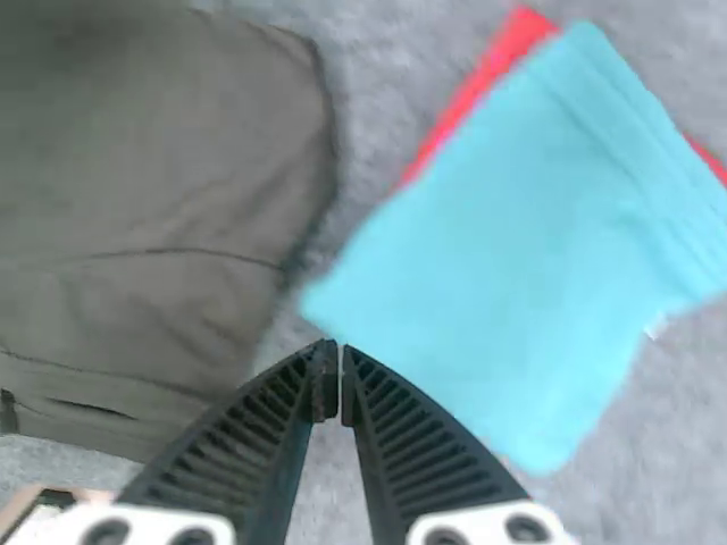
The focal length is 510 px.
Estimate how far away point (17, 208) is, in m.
0.23
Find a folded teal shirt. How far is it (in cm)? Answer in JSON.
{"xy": [535, 249], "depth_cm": 22.3}
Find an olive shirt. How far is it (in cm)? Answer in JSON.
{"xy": [135, 170], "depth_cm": 23.2}
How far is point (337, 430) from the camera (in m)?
0.28
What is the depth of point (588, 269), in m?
0.23
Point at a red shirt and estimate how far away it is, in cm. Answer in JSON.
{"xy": [500, 57], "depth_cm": 22.9}
